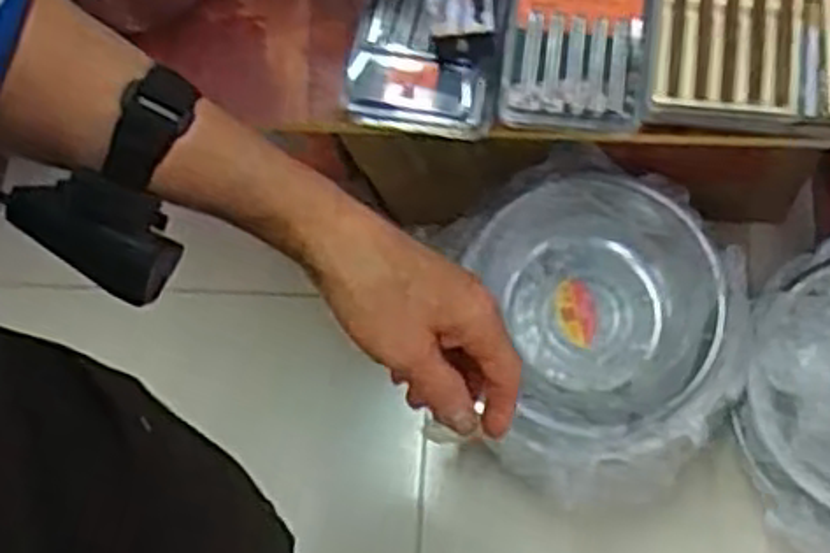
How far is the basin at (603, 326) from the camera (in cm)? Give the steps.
Edges: (583, 144), (583, 506)
Physical size ≈ 40.5 cm
Size in pixels = 506 - 144 = 362 px
Focal length ≈ 1040 px
Distance = focal length · physical size / size in pixels = 1040 · 40.5 / 362 = 116.4 cm
